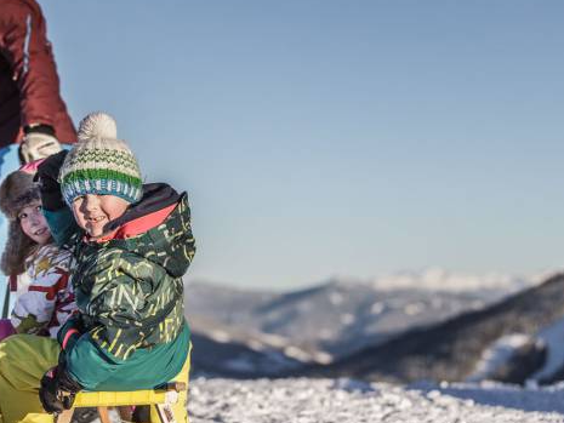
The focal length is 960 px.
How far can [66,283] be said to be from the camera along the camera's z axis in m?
3.62

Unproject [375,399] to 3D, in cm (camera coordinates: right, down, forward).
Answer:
(66, 133, 680)

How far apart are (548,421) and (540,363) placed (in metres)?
43.4

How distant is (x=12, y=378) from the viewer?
3.48 m

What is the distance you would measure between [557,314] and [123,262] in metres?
51.7

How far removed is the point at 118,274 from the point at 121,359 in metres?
0.30

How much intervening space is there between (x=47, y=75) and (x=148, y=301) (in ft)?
7.72

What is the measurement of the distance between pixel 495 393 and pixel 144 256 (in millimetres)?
5193

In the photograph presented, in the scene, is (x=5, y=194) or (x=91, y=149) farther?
(x=5, y=194)

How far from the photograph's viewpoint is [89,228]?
10.9 feet

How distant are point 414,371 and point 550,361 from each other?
22.1 ft

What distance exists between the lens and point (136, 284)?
319 centimetres

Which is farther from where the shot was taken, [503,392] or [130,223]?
[503,392]

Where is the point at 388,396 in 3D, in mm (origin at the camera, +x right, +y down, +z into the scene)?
(759, 1319, 6826)

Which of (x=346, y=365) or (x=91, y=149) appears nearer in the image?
(x=91, y=149)

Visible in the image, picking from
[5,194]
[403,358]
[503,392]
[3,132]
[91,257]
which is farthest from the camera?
[403,358]

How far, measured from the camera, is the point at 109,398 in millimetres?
3383

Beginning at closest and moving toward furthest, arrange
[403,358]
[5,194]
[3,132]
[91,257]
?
[91,257]
[5,194]
[3,132]
[403,358]

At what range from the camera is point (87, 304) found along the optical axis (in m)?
3.16

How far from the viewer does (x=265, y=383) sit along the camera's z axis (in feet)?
26.6

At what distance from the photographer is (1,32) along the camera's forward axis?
5.24 m

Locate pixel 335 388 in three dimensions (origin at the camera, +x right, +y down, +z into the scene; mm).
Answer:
(432, 1433, 7776)

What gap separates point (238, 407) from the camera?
648 centimetres
